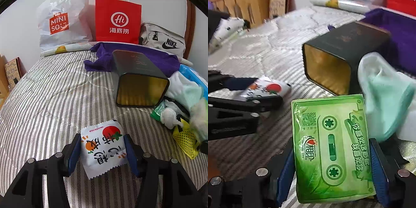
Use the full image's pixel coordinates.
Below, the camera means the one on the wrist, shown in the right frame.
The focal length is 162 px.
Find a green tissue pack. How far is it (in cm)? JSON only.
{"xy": [333, 150], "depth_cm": 10.0}
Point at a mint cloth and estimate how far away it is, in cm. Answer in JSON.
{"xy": [385, 102], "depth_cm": 12.0}
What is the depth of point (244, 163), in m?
0.153
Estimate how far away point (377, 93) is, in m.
0.127
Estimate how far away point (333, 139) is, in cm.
10.3
